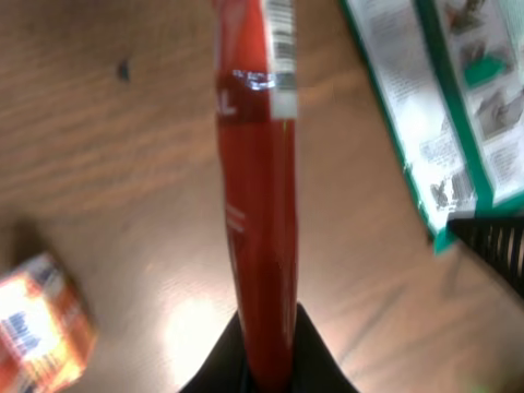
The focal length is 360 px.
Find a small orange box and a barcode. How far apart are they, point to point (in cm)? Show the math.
Small orange box: pixel (30, 301), depth ~ 20.3 cm
Barcode: pixel (25, 340), depth ~ 20.4 cm
Offset in the image plane ~ 2.3 cm
Depth offset = 20.4 - 20.3 = 0.1 cm
Straight-line distance = sqrt(offset in the image plane**2 + depth offset**2) = sqrt(2.3**2 + 0.1**2) = 2.3 cm
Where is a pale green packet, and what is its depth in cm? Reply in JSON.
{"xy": [464, 140], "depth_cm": 31.2}
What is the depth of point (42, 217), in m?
0.247
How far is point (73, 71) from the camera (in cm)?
24.4
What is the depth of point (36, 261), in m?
0.230
